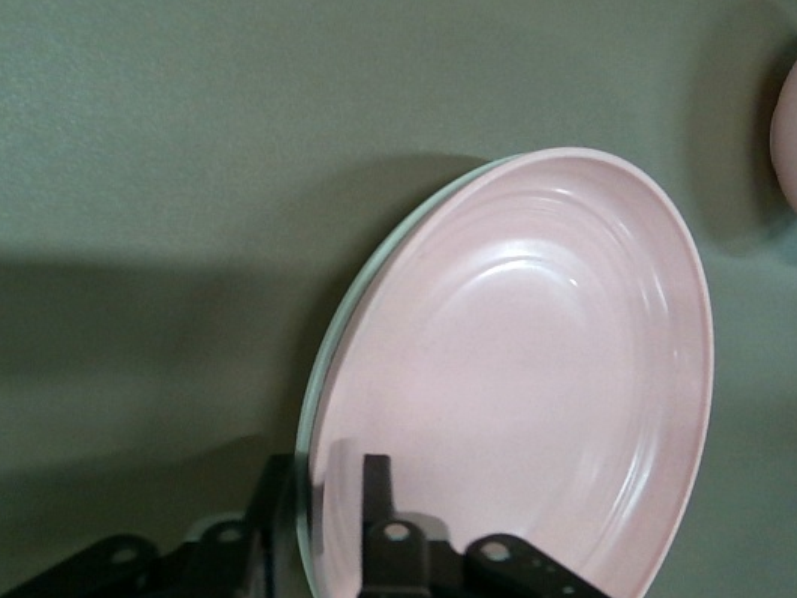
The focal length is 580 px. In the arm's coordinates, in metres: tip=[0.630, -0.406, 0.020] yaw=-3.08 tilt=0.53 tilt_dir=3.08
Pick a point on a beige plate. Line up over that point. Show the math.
Beige plate: pixel (316, 398)
Where the gripper would land: (318, 479)
Gap right in the picture: about 0.000 m
Gap up in the picture: about 0.024 m
Picture right, in the arm's axes = (cos(yaw), sin(yaw)) = (cos(-3.08), sin(-3.08)) = (-0.998, -0.062)
Picture up, in the arm's axes = (-sin(yaw), cos(yaw)) = (0.062, -0.998)
Move = gap right * picture right + gap up * picture up = 0.000 * (-0.998, -0.062) + 0.024 * (0.062, -0.998) = (0.001, -0.024) m
Target = tip + move = (0.630, -0.406) + (0.001, -0.024) = (0.631, -0.430) m
Distance to move = sqrt(0.001^2 + (-0.024)^2) = 0.024 m
Lined up to begin with (within 0.02 m)? 0.024 >= 0.02, so no
